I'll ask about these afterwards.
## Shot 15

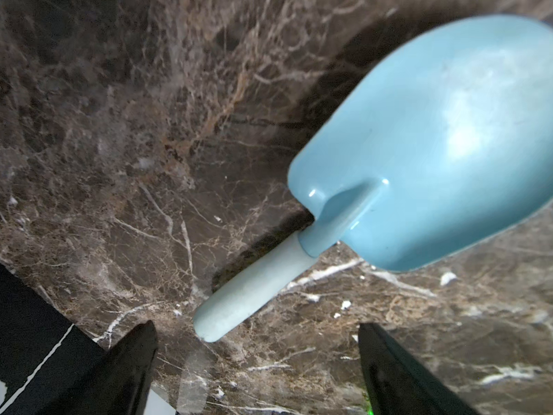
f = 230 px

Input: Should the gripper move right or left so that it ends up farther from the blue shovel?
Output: Left
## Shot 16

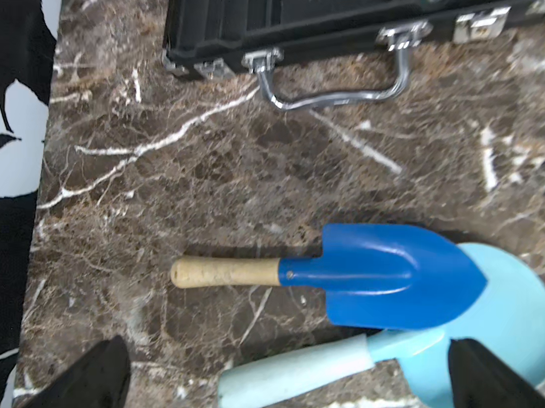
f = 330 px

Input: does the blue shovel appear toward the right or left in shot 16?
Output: Right
